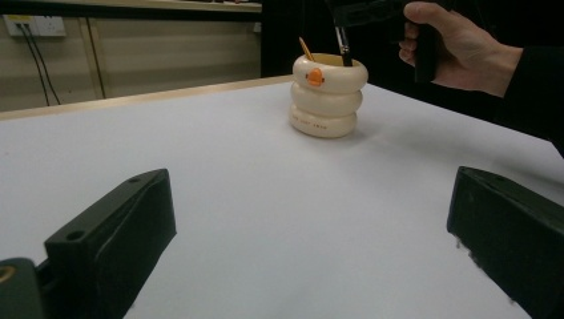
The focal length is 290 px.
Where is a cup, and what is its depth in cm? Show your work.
Pixel: (327, 84)
Edge pixels: (291, 91), (361, 100)
Apparent span = √((361 - 291)² + (100 - 91)²) = 71 px
Physical span ≈ 9.5 cm
Depth = focal length × physical span / apparent span = 290 × 9.5 / 71 = 38.8 cm
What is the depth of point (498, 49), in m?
0.318
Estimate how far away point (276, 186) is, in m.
0.296
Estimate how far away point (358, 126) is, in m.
0.453
